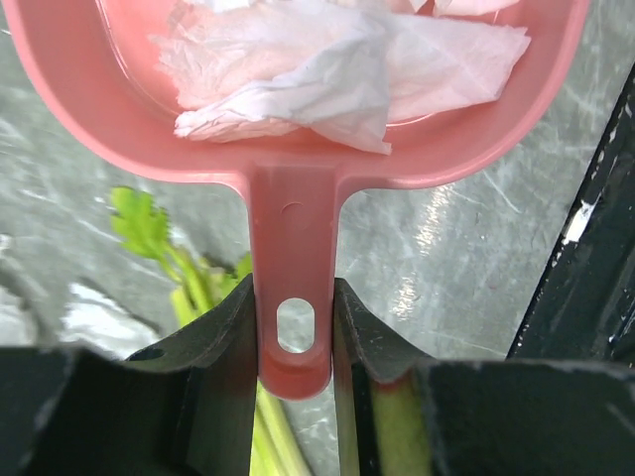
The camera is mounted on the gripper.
Prompt: To centre the dustpan in the next shot, should the wrist yaw left or right?
Response: left

Prompt: Would rotating the camera to the left push the dustpan further from the centre of view?
Response: no

Prompt: Pushing a blind up over this picture from the bottom, which disappears first: the handle or the dustpan?
Response: the handle

Prompt: Does a band rising from the image's bottom edge touch the dustpan before it touches the handle?
Response: no

